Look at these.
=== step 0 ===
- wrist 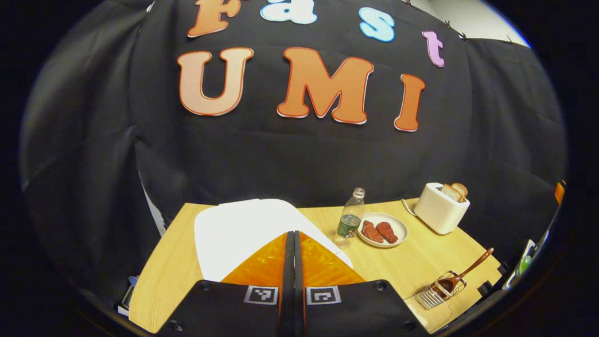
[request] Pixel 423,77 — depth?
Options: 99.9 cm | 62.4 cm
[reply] 62.4 cm
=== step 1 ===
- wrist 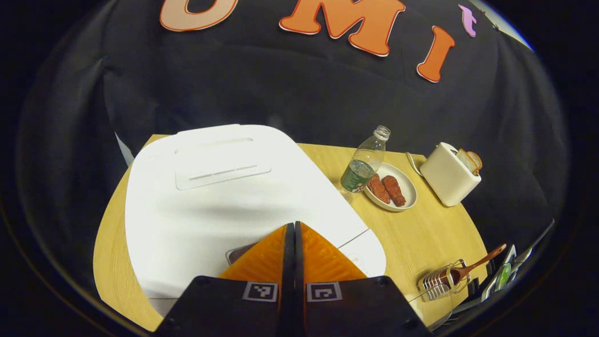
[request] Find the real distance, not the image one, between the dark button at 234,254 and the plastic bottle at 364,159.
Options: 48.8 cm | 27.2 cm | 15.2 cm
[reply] 27.2 cm
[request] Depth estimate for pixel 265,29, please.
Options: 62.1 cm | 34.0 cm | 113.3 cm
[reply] 34.0 cm
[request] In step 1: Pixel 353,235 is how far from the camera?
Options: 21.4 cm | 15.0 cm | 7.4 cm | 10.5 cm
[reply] 15.0 cm
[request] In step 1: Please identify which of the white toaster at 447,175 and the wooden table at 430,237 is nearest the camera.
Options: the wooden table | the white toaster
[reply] the wooden table
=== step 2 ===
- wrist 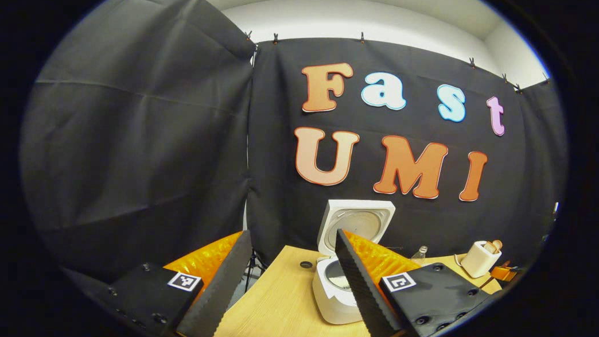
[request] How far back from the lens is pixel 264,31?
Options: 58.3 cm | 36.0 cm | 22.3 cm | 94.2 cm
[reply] 94.2 cm
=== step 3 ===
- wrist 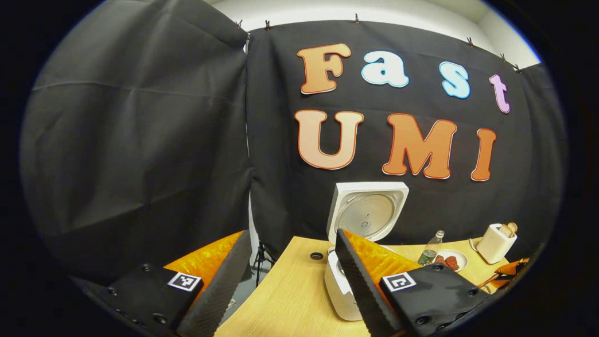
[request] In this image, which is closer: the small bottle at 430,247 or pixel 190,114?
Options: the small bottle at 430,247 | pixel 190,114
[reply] the small bottle at 430,247
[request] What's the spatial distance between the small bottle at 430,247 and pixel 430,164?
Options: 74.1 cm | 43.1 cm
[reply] 43.1 cm
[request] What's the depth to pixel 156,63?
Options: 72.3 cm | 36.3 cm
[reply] 36.3 cm
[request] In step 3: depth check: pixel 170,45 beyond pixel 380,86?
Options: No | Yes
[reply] No
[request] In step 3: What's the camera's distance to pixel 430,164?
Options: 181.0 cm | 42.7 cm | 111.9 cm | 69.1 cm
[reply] 69.1 cm
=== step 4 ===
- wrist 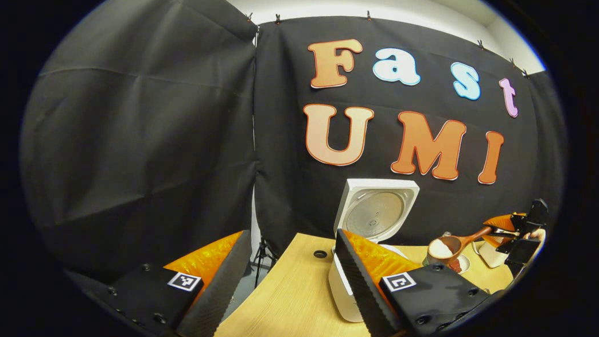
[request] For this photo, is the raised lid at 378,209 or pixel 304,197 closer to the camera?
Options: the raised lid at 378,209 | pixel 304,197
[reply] the raised lid at 378,209
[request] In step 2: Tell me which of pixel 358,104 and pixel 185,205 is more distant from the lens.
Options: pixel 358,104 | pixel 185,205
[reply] pixel 358,104
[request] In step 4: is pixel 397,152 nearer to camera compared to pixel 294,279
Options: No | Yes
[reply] No
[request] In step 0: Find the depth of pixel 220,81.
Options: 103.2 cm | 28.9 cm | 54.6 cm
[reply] 54.6 cm
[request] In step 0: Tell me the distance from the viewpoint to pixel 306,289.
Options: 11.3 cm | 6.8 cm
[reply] 6.8 cm
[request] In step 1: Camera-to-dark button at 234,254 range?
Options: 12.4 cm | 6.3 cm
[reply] 12.4 cm
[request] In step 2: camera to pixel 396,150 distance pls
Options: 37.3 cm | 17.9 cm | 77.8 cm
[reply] 77.8 cm
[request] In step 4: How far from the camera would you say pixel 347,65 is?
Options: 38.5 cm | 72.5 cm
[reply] 72.5 cm
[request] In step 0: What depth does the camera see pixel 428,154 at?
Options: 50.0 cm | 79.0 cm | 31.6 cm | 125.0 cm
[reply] 79.0 cm
